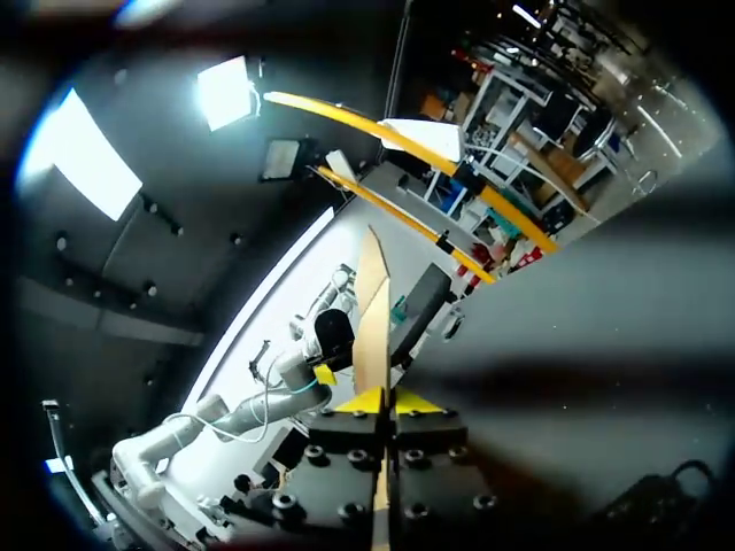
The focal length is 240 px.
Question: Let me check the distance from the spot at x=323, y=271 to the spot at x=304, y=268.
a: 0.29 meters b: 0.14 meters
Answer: a

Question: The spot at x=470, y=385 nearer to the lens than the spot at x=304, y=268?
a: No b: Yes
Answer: b

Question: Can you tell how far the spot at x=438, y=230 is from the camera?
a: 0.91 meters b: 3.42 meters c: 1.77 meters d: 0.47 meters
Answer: b

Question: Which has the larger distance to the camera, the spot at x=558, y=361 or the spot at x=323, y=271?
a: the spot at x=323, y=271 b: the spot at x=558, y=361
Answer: a

